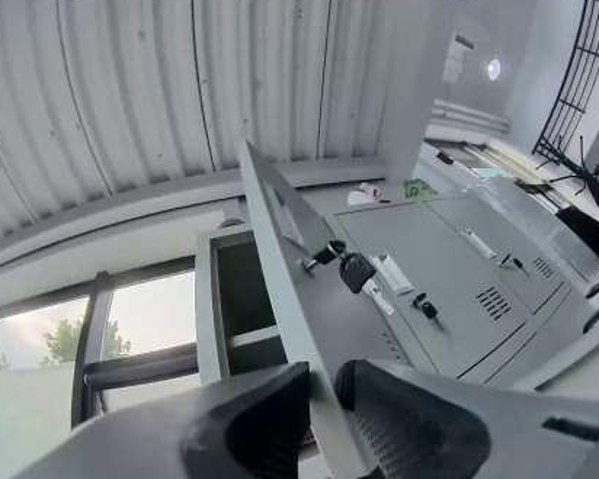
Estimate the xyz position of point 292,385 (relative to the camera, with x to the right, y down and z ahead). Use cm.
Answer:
(-0.4, 6.4, 8.5)

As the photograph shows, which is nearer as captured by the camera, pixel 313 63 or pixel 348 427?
pixel 348 427

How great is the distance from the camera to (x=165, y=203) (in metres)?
1.260

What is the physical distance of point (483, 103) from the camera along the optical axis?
12.871 ft

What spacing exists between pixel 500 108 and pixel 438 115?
260.5 centimetres

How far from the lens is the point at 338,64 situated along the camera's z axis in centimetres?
118.8

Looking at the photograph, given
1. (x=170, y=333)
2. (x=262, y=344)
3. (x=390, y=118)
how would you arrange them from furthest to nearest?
(x=390, y=118), (x=170, y=333), (x=262, y=344)

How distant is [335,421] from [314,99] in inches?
62.52

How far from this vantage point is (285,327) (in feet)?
0.415

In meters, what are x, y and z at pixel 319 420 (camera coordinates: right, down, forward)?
(0.008, 0.097, 0.096)

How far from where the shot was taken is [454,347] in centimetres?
27.3

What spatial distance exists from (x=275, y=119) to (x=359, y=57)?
691 millimetres

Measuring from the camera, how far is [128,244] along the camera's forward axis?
4.034 feet

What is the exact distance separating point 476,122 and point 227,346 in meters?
6.489

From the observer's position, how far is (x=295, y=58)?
1116mm

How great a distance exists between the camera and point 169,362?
88.3cm

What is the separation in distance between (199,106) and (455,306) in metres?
1.499

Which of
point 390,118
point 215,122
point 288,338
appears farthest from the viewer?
point 390,118

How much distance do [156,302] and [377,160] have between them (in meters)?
1.875

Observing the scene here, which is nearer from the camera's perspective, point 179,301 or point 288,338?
point 288,338

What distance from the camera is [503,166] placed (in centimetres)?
355.5

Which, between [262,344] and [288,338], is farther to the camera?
[262,344]

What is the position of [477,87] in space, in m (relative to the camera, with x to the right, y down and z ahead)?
(4.066, -3.763, 3.658)
